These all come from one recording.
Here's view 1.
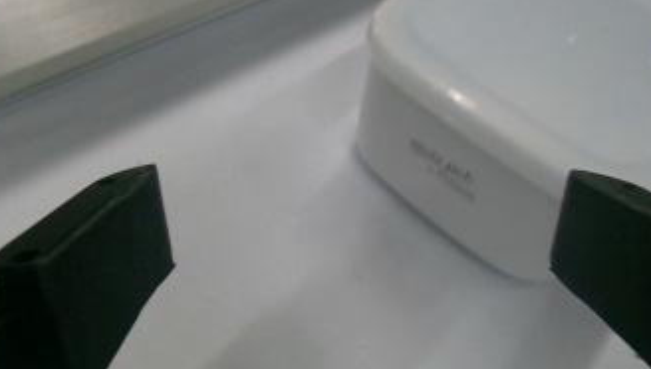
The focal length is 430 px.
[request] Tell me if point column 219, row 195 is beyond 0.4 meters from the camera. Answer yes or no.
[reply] no
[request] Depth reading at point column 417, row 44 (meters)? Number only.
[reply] 0.139
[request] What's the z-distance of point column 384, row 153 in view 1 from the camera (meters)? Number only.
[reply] 0.168
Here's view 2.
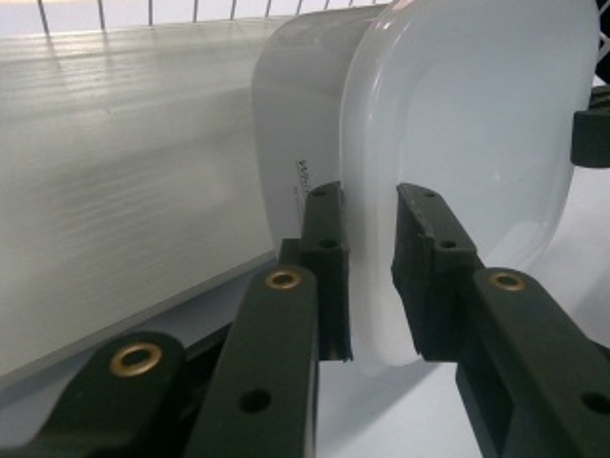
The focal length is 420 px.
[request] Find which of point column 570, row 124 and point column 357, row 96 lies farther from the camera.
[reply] point column 570, row 124
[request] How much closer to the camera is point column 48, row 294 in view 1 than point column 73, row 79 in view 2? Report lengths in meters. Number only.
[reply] 0.138
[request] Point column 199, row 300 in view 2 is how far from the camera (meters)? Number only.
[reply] 0.172
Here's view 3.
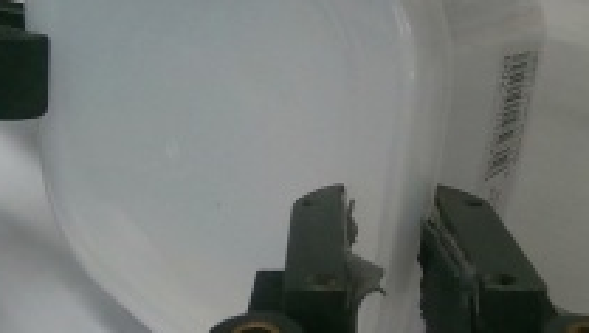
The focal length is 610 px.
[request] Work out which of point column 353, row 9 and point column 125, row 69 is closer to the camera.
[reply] point column 353, row 9
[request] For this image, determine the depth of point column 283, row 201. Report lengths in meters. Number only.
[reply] 0.119
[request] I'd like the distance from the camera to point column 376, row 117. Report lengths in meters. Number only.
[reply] 0.093
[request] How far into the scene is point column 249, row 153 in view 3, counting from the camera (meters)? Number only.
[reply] 0.126
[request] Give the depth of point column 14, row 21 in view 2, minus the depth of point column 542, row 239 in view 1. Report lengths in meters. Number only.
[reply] 0.081
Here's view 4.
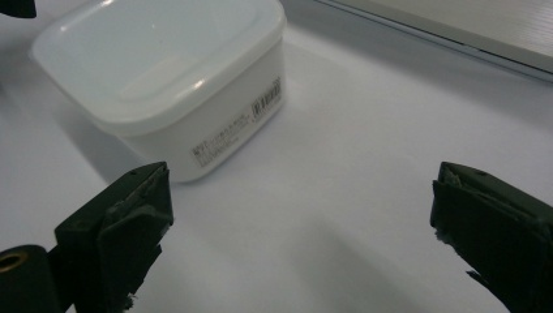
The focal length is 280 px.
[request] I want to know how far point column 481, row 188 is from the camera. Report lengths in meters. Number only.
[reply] 0.074
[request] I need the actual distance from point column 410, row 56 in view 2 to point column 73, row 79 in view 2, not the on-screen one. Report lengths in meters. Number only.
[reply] 0.166
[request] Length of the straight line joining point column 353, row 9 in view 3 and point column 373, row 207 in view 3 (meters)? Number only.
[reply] 0.030
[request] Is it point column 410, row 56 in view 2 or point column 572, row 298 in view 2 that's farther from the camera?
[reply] point column 572, row 298 in view 2
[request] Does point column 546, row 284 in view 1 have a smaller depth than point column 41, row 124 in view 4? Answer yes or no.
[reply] yes
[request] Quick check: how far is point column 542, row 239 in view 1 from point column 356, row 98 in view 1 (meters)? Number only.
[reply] 0.111
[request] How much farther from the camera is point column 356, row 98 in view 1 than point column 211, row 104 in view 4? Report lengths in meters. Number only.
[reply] 0.075
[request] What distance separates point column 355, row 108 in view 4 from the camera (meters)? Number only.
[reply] 0.188
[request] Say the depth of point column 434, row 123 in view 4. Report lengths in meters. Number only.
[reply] 0.174
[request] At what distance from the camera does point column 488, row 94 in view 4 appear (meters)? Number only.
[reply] 0.180
